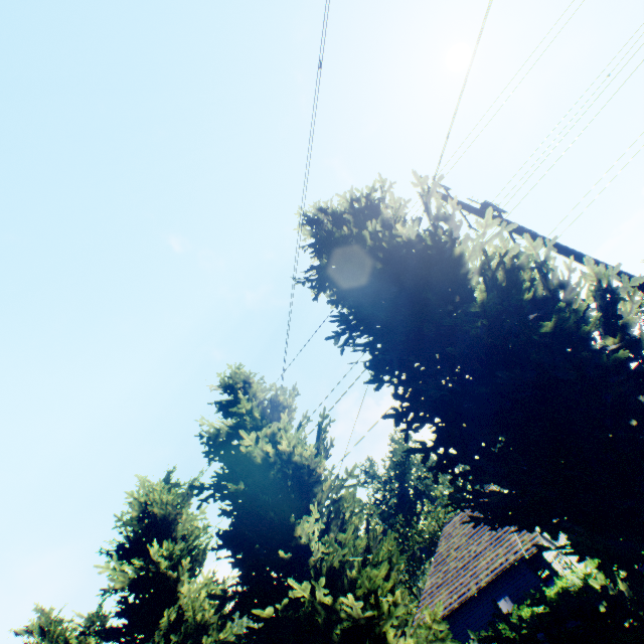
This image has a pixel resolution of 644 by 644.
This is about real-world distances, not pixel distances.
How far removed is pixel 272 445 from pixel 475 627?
78.0 ft

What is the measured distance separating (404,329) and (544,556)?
23.1 meters

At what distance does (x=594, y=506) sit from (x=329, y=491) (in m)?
5.05

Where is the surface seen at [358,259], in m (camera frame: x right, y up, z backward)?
(0.70, 1.21, -6.18)

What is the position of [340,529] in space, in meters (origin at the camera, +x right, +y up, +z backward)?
(0.38, -4.21, -6.53)

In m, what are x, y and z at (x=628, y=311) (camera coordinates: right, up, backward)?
(4.20, 0.14, -4.41)

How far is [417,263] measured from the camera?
18.7 ft

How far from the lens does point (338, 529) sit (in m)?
6.62

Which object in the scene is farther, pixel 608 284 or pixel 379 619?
pixel 379 619

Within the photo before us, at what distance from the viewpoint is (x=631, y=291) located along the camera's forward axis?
449 cm

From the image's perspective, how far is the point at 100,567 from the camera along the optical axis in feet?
28.0

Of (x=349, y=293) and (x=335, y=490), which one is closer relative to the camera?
(x=349, y=293)

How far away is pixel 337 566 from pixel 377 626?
102 centimetres

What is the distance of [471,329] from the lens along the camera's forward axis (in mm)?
4465

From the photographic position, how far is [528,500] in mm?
4094

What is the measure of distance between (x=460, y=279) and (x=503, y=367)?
173 centimetres

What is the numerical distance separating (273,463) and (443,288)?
5101 mm

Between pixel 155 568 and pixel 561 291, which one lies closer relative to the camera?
pixel 561 291

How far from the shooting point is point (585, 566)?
16562mm

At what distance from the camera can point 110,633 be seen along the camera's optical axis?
8.63 meters

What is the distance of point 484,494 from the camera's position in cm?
522

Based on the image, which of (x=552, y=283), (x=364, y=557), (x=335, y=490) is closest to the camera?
(x=552, y=283)

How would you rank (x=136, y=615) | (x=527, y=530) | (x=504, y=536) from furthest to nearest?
(x=504, y=536) > (x=136, y=615) > (x=527, y=530)
